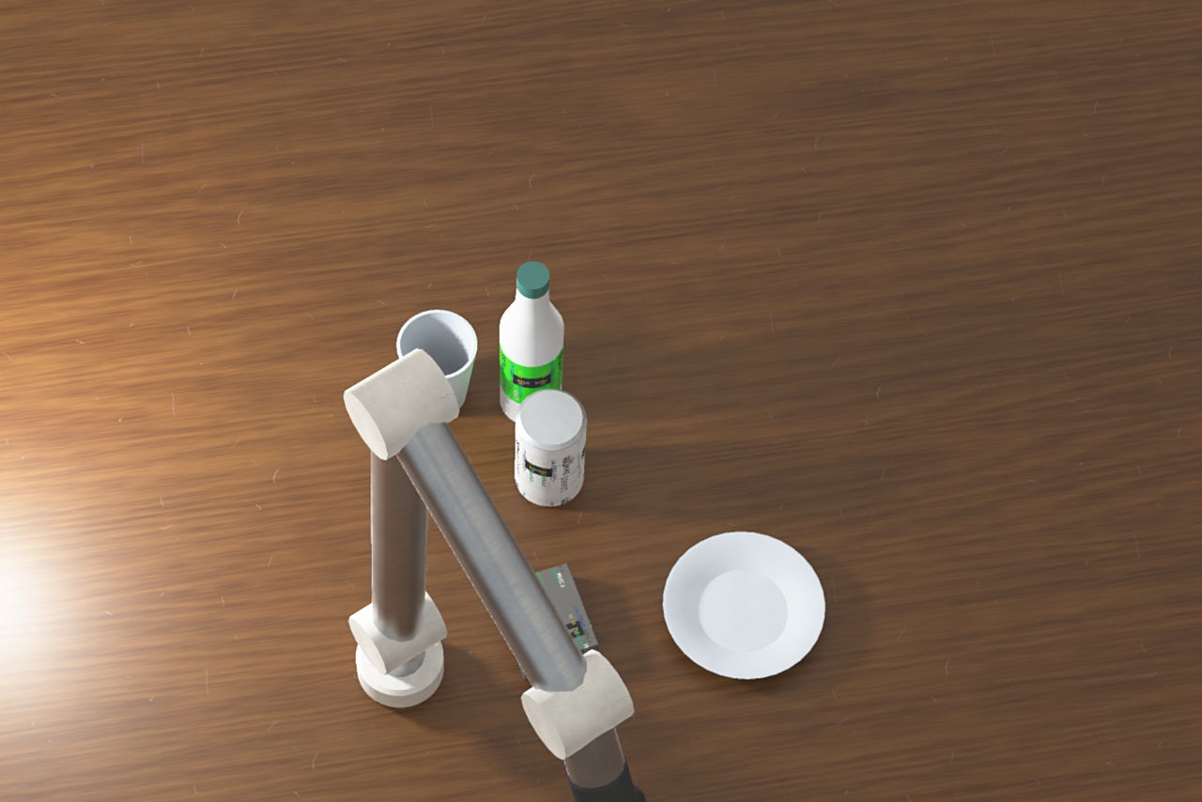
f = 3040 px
Estimate the camera's range to the plate @ [744, 605].
Roughly 2.87 m from the viewpoint.

camera to the bottle @ [530, 340] distance pls
It's 2.82 m away.

Which is closer to where the photo was taken from, the can @ [550, 447] or the surface at [396, 498]?
Going with the surface at [396, 498].

Looking at this photo, what's the depth of the surface at [172, 631]?
Looks like 2.84 m.

Of the surface at [515, 587] and the surface at [388, 648], is the latter farther from the camera?
Yes.

Estimate the camera's range to the surface at [972, 758].
About 2.80 m.

how far apart the surface at [515, 587] and the bottle @ [530, 340]
0.51 m

The surface at [570, 615] — depth?
About 2.83 m.

